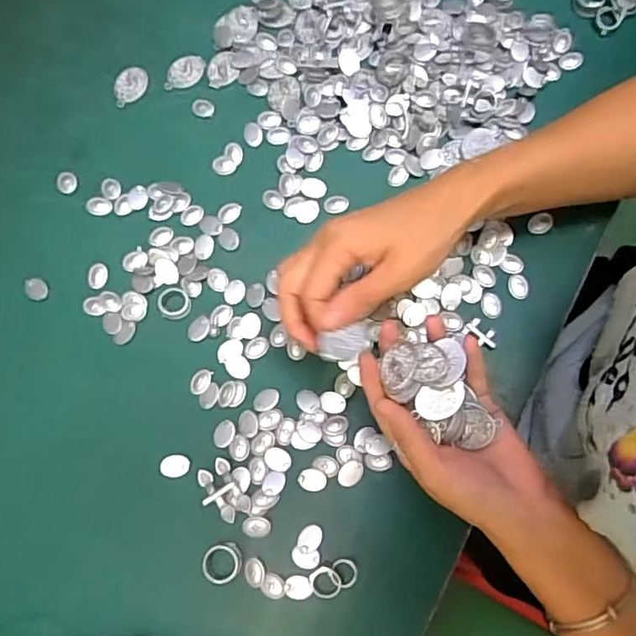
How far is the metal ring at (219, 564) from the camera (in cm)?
37.4
